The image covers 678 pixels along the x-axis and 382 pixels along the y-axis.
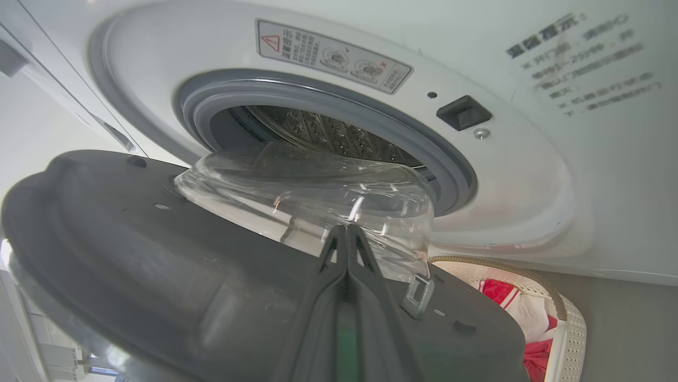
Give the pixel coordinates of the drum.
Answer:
[328,132]

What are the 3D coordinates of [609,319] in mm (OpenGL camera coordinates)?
(407, -193, -364)

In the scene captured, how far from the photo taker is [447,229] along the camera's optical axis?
0.375 meters

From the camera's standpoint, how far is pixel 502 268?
16.14 inches

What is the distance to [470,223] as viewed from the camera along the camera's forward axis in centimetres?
31.0

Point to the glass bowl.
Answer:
(297, 196)

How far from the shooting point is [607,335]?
360mm

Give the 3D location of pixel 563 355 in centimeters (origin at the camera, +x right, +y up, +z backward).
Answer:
(26.8, -19.5, -29.2)

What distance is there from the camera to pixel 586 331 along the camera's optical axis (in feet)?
1.153

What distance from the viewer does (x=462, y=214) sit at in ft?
0.961

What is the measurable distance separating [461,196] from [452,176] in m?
0.044

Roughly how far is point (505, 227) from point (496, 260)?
18.5cm

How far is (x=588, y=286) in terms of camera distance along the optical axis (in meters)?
0.396

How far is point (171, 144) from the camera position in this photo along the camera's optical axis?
0.338 meters
